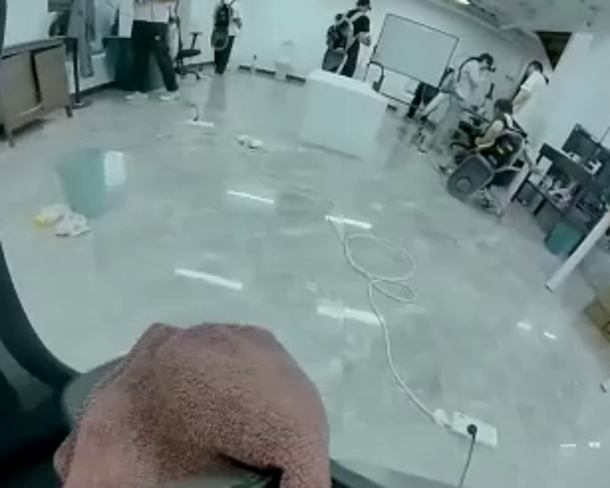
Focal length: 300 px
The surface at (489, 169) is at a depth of 280.7 centimeters.
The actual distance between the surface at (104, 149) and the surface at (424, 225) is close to 234.7 centimeters.
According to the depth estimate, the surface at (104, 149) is 194.5 centimeters from the camera.
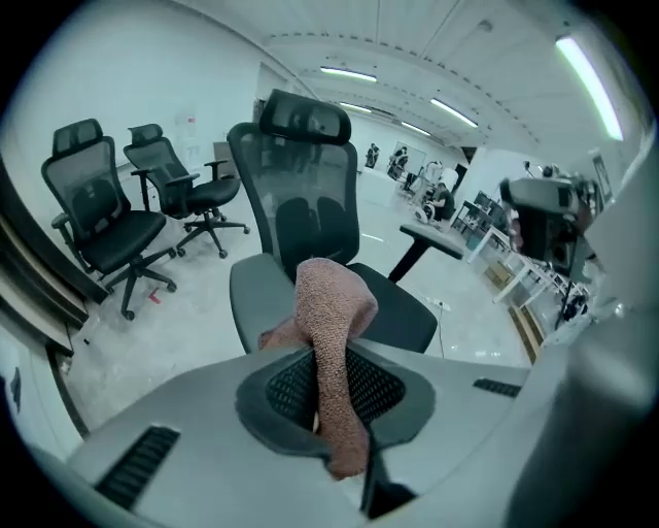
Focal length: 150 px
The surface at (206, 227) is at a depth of 115.4 centimeters.
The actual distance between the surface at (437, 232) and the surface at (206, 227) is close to 384.9 centimeters.
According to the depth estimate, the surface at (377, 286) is 62.6 centimeters from the camera.
